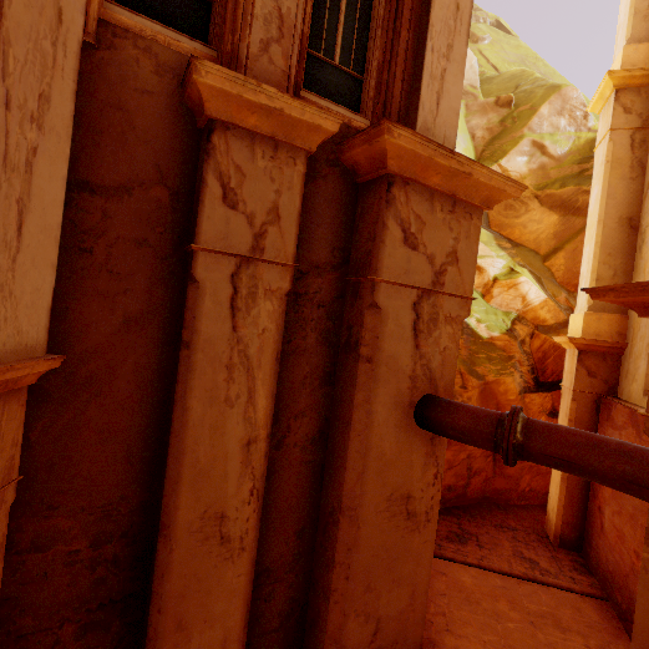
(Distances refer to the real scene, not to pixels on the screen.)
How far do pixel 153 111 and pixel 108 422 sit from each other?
3.35 metres

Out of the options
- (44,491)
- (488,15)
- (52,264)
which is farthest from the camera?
(488,15)

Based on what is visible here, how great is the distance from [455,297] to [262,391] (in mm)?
3192

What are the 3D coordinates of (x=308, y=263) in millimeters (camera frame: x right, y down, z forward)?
(-215, -819, 5317)

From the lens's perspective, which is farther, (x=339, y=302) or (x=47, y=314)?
(x=339, y=302)

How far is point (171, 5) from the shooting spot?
448cm

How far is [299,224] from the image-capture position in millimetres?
5210

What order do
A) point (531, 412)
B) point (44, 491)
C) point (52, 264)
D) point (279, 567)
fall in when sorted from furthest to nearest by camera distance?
point (531, 412), point (279, 567), point (44, 491), point (52, 264)

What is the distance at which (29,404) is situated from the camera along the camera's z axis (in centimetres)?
385

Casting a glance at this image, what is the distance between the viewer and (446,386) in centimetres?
599

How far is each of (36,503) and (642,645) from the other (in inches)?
261

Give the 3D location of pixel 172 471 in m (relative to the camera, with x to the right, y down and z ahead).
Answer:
(-1.64, 1.59, 4.30)

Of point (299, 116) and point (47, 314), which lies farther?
point (299, 116)

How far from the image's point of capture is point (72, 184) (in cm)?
391

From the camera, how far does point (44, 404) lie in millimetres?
3914

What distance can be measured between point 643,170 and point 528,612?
10588mm

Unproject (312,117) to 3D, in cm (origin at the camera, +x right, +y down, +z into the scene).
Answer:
(-14, -234, 449)

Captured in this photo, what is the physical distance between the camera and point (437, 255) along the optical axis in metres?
5.69

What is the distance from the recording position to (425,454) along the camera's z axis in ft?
19.2

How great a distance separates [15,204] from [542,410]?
14.5m

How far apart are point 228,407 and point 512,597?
7.71 metres

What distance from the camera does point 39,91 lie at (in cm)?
260
